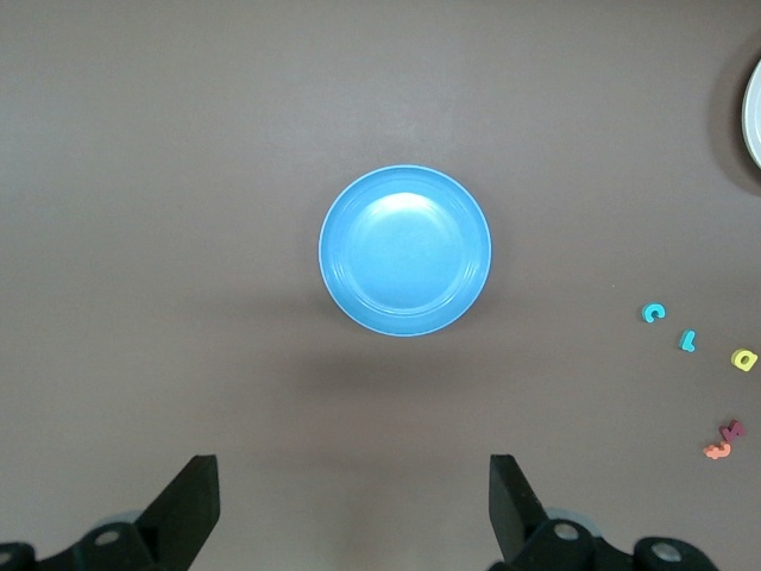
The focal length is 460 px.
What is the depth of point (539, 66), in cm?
51.4
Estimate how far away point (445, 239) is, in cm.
54.3
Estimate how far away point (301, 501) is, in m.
0.617
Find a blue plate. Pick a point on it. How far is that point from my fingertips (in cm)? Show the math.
Where the fingertips would meet: at (355, 465), depth ≈ 16.4 cm
Blue plate: at (406, 243), depth ≈ 54.5 cm
Ahead = object depth - fingertip depth = 54.5 - 16.4 = 38.1 cm
Right of the fingertips ≈ 3.6 cm
Down from the fingertips ≈ -11.8 cm
Straight-line distance = √(ahead² + right² + down²) = √(38.1² + 3.6² + (-11.8)²) = 40.0 cm
